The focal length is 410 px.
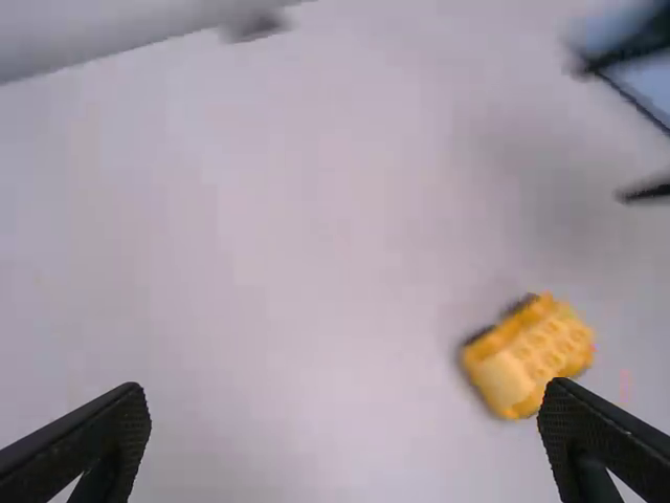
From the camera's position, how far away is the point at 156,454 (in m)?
0.233

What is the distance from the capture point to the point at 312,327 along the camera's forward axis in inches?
11.28

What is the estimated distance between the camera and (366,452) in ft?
0.854

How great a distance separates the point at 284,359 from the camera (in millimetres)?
272

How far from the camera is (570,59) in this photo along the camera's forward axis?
505 millimetres

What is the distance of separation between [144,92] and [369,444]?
0.324 metres

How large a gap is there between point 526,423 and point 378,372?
0.116 metres

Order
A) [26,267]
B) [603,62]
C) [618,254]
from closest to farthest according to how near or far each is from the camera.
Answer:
[26,267] < [603,62] < [618,254]

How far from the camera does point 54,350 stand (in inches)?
9.56

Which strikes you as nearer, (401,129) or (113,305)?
(113,305)

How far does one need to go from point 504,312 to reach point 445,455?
0.121 m

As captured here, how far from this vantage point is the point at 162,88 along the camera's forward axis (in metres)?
0.343

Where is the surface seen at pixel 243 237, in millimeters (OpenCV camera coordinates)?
(-74, -13, 303)

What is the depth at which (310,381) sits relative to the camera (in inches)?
10.64

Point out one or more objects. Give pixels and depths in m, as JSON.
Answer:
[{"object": "taxi", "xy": [531, 354], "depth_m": 0.273}]

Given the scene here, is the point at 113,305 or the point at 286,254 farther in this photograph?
the point at 286,254

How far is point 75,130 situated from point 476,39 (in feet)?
1.405

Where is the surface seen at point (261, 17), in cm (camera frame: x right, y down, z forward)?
(-8.3, -24.0, 40.9)
